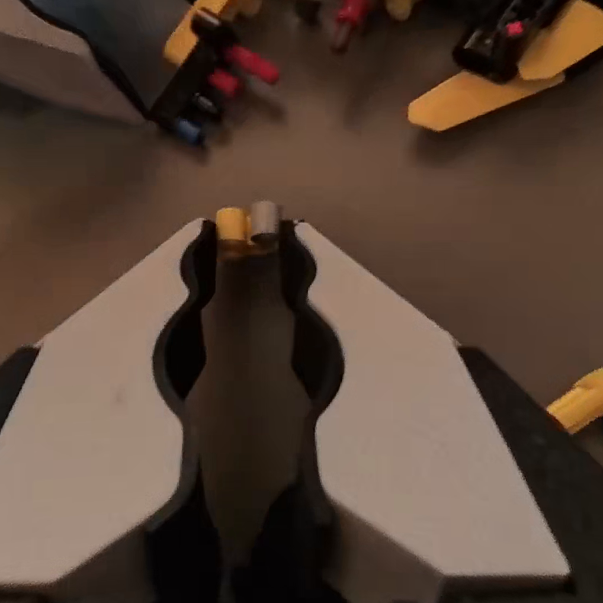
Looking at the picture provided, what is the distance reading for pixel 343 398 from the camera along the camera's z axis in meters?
0.09

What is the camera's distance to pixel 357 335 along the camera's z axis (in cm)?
9.8

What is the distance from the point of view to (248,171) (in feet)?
0.53

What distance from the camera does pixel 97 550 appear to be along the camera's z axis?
0.07 metres

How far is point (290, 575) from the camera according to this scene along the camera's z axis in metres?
0.14

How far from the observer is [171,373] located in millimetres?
97

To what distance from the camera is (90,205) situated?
0.536 feet

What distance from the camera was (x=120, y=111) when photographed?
0.509 feet

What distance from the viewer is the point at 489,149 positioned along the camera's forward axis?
15.8 centimetres
